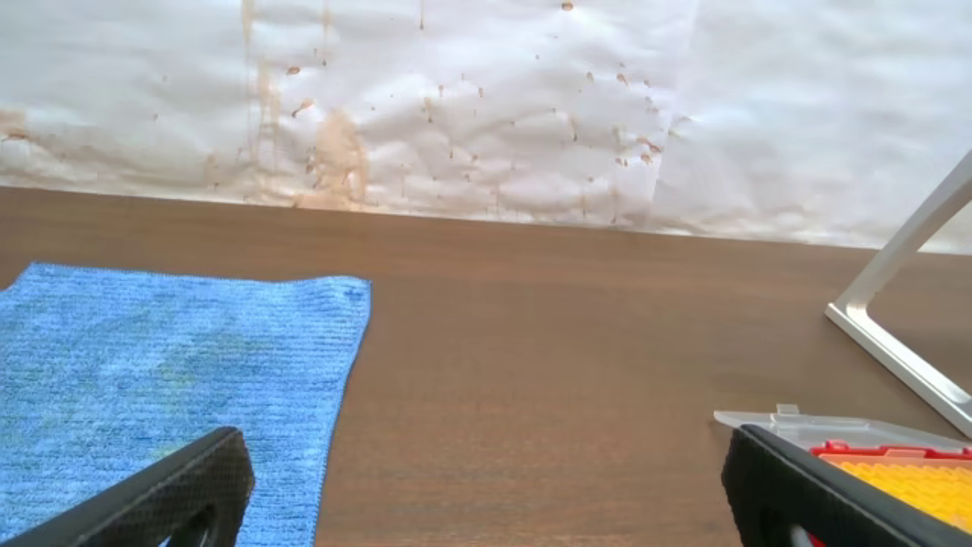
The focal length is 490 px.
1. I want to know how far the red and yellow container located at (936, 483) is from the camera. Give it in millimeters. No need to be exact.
247 mm
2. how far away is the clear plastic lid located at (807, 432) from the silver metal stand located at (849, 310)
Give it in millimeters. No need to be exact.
203 mm
